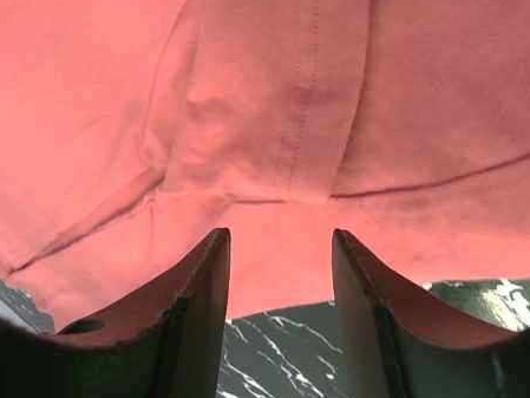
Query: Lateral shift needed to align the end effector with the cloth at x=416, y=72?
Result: Right by 4.2 cm.
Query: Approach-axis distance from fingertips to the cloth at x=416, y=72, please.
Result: 3.6 cm.
